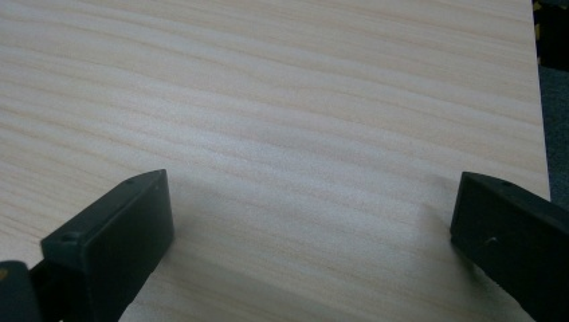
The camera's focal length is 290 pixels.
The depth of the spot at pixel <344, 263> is 9.3 cm.
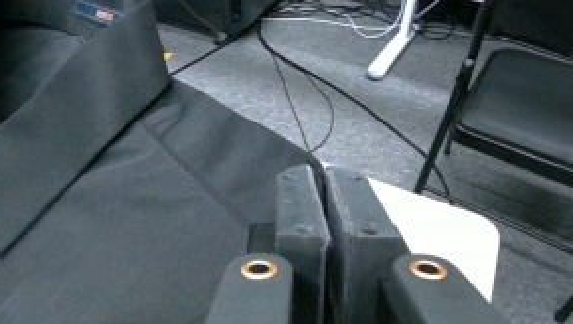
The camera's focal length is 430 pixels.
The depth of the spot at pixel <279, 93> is 171.3 cm.
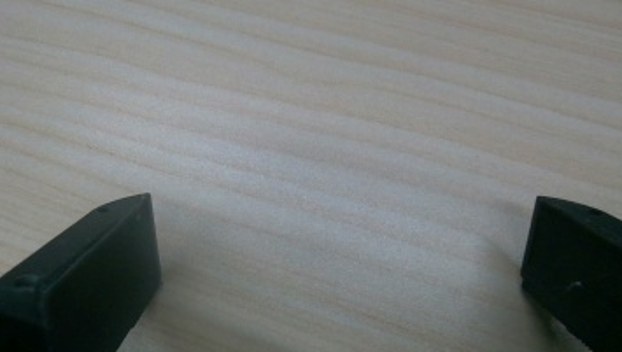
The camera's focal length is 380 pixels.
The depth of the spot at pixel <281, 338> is 9.1 cm.
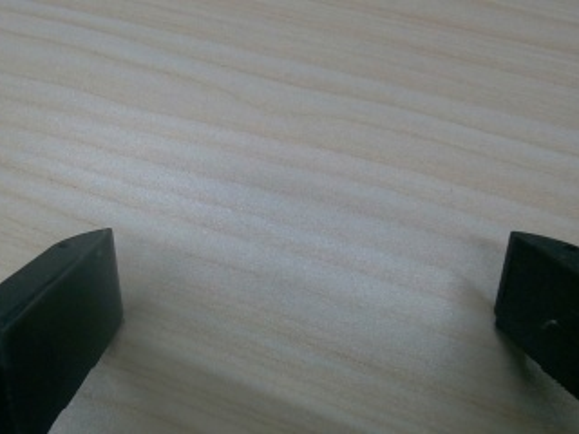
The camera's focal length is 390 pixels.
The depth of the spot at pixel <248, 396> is 8.9 cm.
